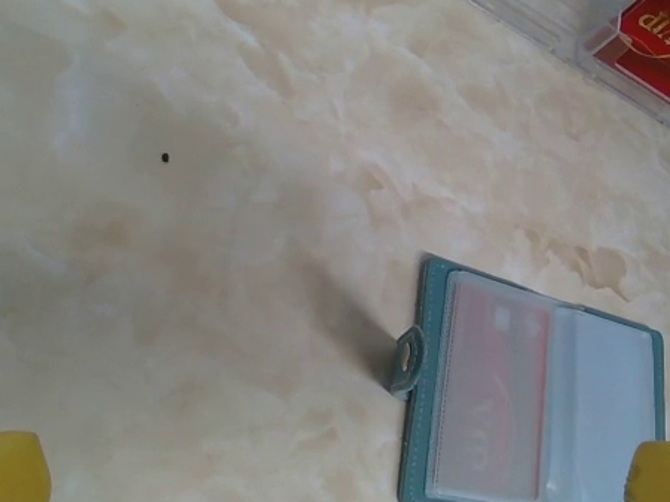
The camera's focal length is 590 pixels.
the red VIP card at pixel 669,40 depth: 34.0 centimetres
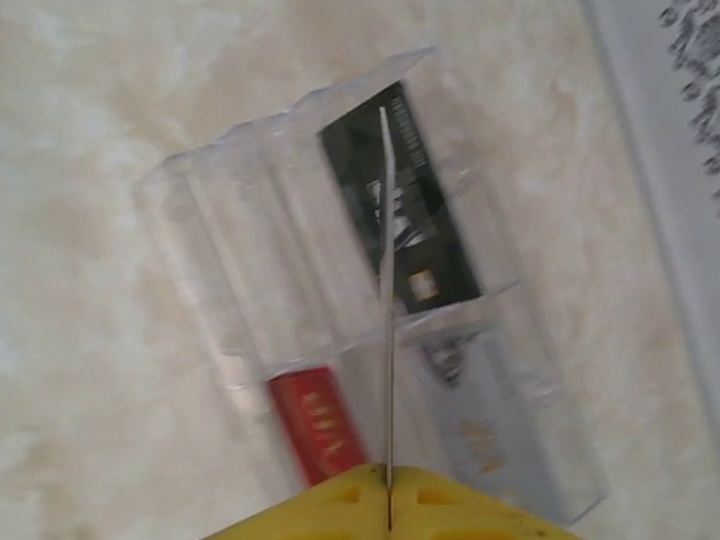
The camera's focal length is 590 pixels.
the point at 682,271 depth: 46.1 centimetres
